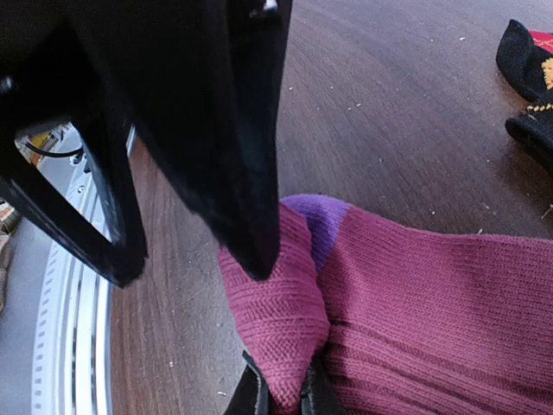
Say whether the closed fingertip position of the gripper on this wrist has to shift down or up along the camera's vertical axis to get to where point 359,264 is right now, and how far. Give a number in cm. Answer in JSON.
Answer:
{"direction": "up", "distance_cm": 3.3}

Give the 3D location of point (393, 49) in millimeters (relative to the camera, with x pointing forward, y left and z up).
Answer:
(170, -77, 106)

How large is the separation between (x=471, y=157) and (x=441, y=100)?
0.041 metres

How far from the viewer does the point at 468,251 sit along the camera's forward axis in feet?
0.290

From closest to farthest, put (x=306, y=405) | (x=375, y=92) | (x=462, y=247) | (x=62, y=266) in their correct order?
(x=306, y=405)
(x=462, y=247)
(x=375, y=92)
(x=62, y=266)

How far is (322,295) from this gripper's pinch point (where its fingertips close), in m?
0.028

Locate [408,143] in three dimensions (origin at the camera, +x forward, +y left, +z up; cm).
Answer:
(12.8, -6.0, 2.9)

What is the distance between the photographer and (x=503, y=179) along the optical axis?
9.7 cm

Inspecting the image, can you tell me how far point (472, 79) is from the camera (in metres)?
0.128

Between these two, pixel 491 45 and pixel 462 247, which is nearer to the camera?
pixel 462 247

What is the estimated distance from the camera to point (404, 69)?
0.508 feet

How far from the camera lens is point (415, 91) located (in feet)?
0.468

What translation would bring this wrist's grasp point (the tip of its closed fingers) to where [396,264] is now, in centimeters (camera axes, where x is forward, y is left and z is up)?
(0.8, -4.0, 3.3)

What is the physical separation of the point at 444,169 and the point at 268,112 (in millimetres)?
87

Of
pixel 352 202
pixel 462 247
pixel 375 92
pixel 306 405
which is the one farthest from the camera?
pixel 375 92

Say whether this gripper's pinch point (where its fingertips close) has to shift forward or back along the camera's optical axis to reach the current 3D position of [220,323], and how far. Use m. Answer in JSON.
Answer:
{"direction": "forward", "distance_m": 0.032}

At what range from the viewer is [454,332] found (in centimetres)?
7.9

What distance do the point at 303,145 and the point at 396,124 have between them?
0.051 meters

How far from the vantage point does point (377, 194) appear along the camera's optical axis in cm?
12.2

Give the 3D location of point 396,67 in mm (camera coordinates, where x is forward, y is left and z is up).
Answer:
(159, -72, 85)

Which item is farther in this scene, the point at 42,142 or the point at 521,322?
the point at 42,142

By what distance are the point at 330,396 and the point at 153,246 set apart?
14.6cm

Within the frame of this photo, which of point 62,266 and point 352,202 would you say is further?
point 62,266

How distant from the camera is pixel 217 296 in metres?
0.133

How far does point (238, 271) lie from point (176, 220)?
0.101m

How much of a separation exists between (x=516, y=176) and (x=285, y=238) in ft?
0.326

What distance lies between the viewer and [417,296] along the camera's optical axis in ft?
0.300
